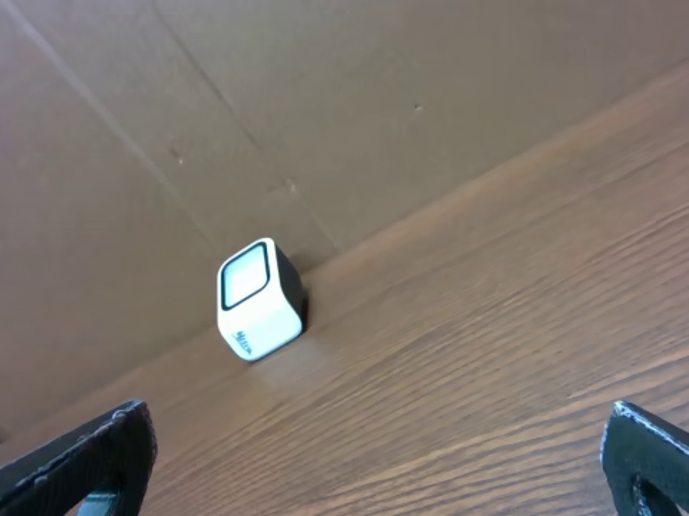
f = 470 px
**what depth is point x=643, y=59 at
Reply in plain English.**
0.509 m or so.

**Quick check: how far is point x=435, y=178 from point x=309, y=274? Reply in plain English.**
0.220 m

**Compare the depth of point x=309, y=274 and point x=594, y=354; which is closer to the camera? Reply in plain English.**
Point x=594, y=354 is closer.

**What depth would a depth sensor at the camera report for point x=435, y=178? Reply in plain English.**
Maybe 0.600 m.

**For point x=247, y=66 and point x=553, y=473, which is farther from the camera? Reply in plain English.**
Point x=247, y=66 sits farther back.

